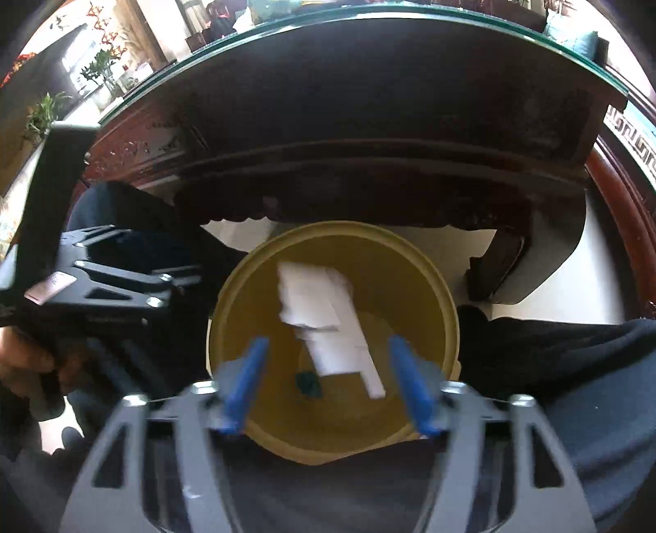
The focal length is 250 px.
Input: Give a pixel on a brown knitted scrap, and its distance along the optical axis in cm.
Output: I can't tell, because I don't see any brown knitted scrap.
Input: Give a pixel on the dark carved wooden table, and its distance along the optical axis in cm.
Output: (x=369, y=123), 21.3 centimeters
